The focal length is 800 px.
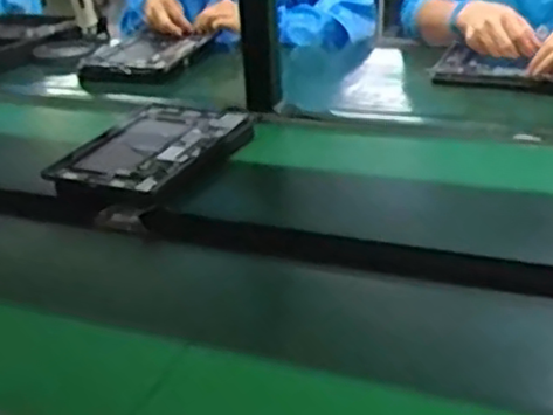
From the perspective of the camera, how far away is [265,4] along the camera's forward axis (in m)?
1.094

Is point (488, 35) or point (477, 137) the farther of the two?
point (488, 35)

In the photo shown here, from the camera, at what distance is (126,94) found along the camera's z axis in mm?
1298

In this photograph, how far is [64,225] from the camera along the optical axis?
0.902 metres

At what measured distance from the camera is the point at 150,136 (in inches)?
41.49

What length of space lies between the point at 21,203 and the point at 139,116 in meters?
0.251

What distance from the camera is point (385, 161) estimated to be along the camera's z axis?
107.2cm

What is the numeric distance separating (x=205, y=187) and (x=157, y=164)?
0.209 ft

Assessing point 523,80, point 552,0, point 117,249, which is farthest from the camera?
point 552,0

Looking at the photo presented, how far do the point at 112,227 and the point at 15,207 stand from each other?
139mm

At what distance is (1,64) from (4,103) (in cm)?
17.6

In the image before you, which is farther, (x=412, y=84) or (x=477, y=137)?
(x=412, y=84)

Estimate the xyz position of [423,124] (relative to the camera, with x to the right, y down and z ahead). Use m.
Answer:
(0.203, -0.115, 1.109)

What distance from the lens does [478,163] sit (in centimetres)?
104.7

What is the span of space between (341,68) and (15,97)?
59.3cm

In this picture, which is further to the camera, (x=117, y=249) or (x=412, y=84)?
(x=412, y=84)

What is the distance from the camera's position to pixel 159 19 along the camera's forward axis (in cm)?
144.6

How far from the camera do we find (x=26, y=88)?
1.319 meters

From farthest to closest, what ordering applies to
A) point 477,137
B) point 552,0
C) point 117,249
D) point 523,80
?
point 552,0
point 523,80
point 477,137
point 117,249

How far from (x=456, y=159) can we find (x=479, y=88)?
19.5 cm

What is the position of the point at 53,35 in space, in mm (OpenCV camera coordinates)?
(-419, -322, 1481)

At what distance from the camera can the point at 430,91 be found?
4.047 feet

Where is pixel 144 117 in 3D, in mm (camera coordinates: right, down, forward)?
(-185, -126, 1112)
